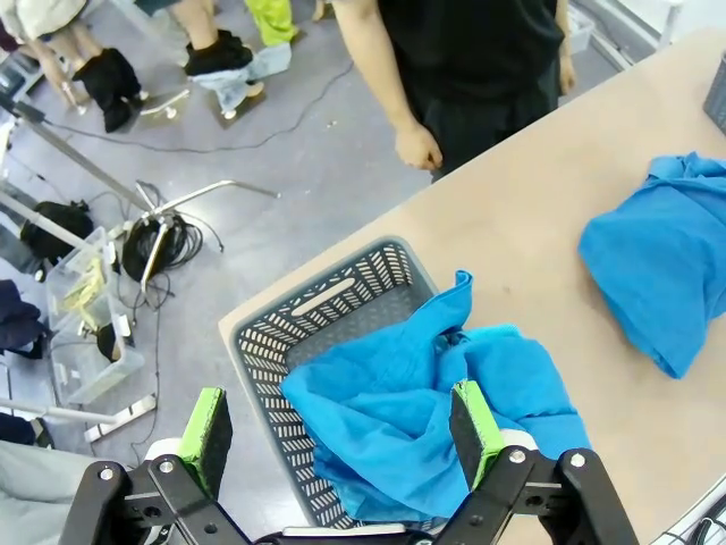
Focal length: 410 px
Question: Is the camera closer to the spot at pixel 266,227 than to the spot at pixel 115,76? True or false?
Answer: True

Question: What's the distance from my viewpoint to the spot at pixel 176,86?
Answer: 87.5 inches

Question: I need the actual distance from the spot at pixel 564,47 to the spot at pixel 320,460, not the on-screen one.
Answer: 33.6 inches

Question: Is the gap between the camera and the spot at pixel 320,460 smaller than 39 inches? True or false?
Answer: True

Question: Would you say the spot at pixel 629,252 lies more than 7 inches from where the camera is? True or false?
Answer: True

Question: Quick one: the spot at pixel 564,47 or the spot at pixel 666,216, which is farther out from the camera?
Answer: The spot at pixel 564,47

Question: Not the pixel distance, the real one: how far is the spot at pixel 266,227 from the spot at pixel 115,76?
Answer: 60.8 inches

